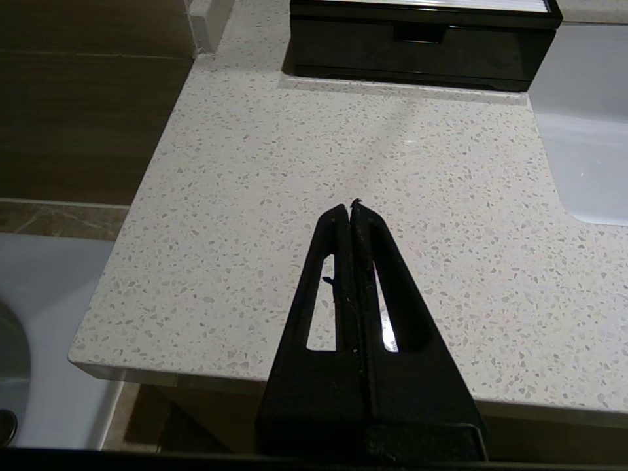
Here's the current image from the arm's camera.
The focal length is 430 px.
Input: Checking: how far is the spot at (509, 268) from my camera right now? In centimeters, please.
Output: That's 27.9 cm.
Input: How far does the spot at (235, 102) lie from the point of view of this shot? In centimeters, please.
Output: Around 37.8 cm.
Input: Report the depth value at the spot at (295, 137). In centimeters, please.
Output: Depth: 35.2 cm.
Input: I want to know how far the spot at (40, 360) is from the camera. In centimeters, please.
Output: Around 48.2 cm.
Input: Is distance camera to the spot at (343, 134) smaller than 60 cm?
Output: Yes.
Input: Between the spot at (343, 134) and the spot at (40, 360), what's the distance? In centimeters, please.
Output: Best guess: 42.6 cm.
